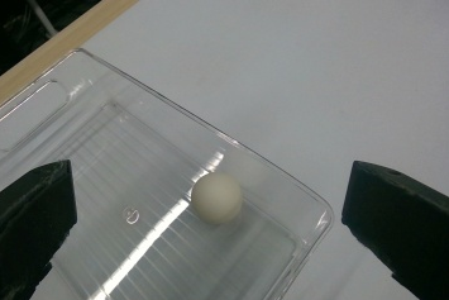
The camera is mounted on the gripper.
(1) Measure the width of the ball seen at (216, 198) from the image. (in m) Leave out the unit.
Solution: 0.041
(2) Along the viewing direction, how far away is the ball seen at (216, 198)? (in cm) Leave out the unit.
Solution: 21.6
